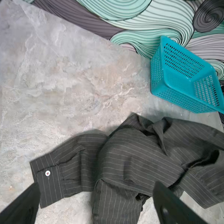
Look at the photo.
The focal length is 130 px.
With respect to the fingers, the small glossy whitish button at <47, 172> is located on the left.
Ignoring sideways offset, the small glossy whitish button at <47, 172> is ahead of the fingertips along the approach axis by 0.155 meters.
